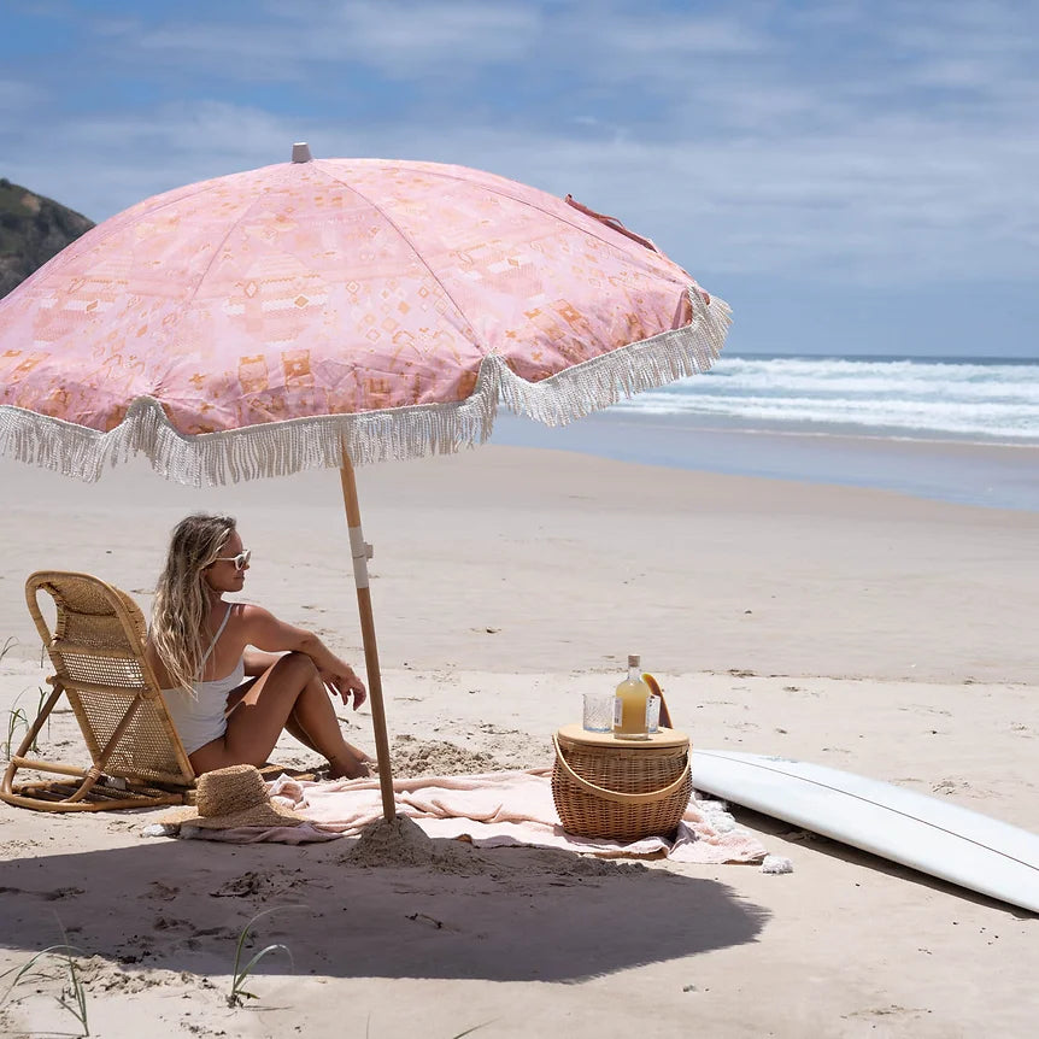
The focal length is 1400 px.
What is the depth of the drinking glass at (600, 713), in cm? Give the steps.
Edge pixels: (598, 693), (598, 733)
Real span ≈ 14.4 cm
Span in the image = 733 - 693 = 40 px
Distance from the camera = focal length · real span / span in the image = 1400 · 14.4 / 40 = 504.0 cm
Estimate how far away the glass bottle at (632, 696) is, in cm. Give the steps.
Edge pixels: (634, 654), (630, 739)
Real span ≈ 30.3 cm
Span in the image = √((634 - 630)² + (739 - 654)²) = 85 px
Distance from the camera = focal length · real span / span in the image = 1400 · 30.3 / 85 = 499.1 cm
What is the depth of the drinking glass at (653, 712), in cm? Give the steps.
Edge pixels: (654, 695), (652, 733)
Real span ≈ 13.8 cm
Span in the image = √((654 - 652)² + (733 - 695)²) = 38 px
Distance from the camera = focal length · real span / span in the image = 1400 · 13.8 / 38 = 508.4 cm
